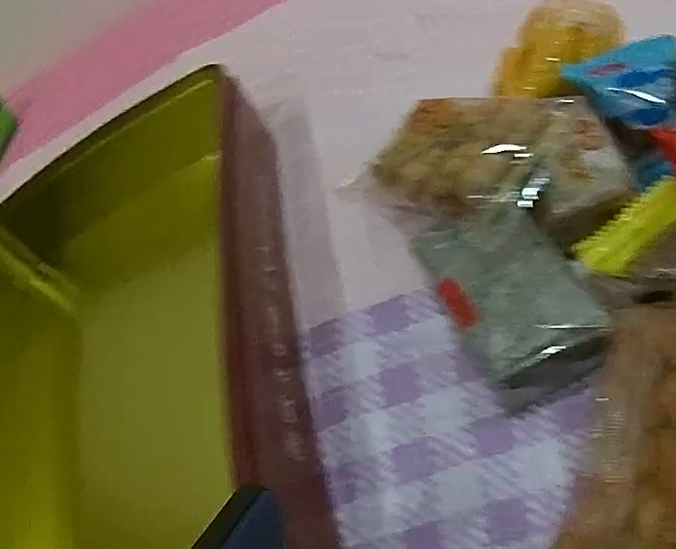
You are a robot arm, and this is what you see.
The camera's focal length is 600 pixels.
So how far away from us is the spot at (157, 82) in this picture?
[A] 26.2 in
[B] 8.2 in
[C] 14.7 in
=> C
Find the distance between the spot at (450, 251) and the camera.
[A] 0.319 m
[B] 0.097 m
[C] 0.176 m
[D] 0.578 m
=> C
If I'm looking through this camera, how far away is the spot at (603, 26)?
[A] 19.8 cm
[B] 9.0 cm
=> A
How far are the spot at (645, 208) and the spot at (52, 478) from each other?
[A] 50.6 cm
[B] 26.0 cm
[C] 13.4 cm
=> B
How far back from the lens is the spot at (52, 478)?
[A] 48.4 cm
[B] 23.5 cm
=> B
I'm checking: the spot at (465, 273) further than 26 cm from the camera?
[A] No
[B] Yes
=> A
